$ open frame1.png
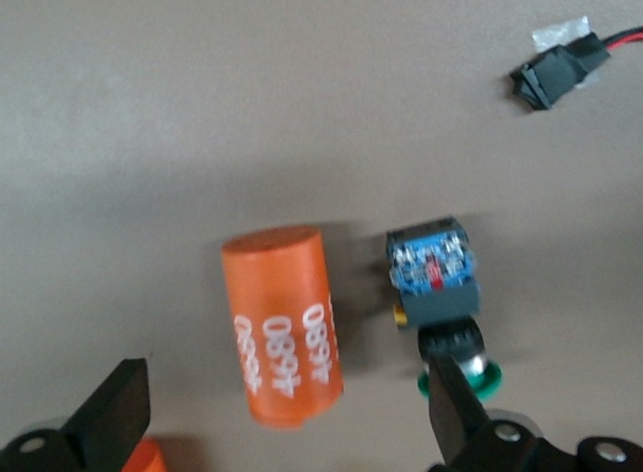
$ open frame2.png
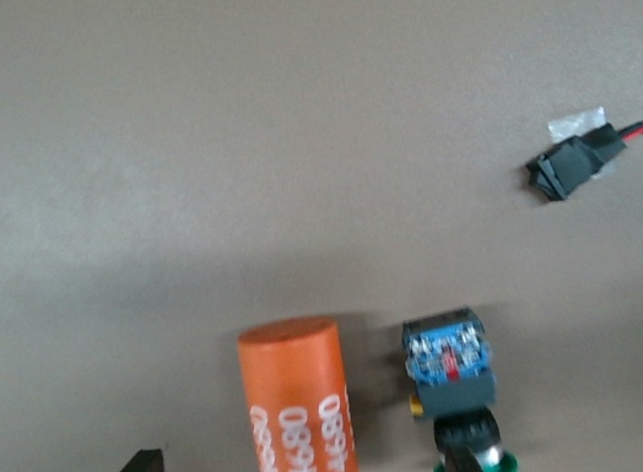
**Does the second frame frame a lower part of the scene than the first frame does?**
no

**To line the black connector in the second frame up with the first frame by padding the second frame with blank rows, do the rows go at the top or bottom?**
bottom

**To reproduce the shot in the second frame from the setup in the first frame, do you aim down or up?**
up

